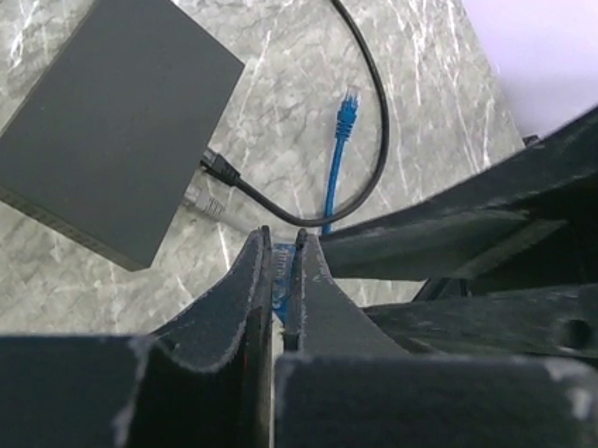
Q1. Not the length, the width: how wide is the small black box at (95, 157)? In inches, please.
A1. roughly 3.9 inches

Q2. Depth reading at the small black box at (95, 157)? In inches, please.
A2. roughly 11.7 inches

